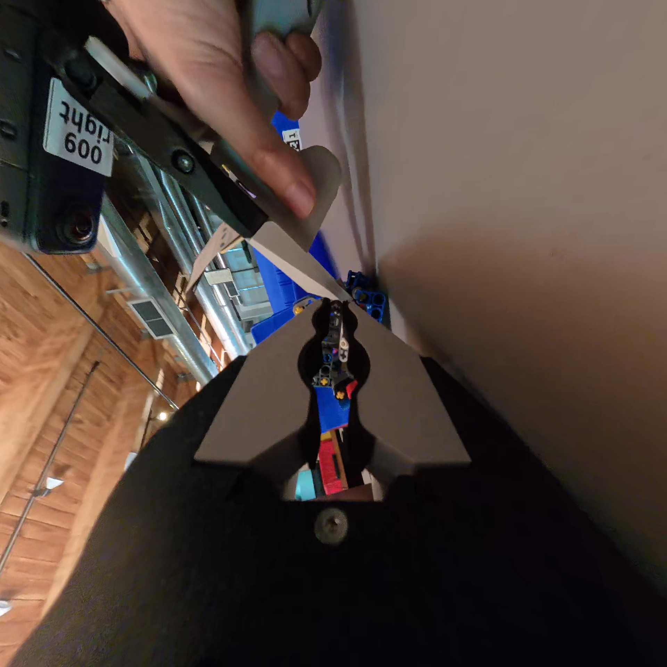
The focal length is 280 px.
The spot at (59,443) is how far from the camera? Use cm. 271.6 centimetres
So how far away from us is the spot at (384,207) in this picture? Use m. 0.128 metres
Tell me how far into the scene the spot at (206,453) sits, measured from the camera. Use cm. 6.6 centimetres
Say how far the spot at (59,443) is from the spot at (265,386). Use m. 3.872 metres
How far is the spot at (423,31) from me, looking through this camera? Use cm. 7.3 centimetres
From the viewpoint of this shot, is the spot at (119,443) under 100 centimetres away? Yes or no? no
